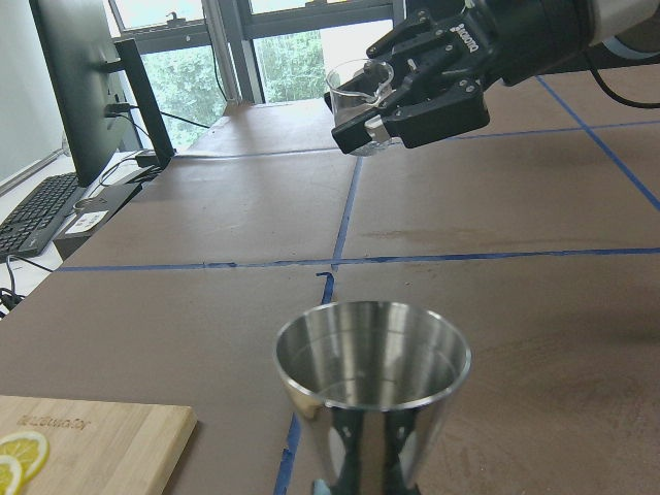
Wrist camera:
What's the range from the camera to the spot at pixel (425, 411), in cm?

18.1

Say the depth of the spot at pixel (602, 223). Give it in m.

0.579

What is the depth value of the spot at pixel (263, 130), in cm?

110.0

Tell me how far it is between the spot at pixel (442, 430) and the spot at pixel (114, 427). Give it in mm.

262

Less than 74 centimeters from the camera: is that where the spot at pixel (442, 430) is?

yep

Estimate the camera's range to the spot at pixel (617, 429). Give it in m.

0.347

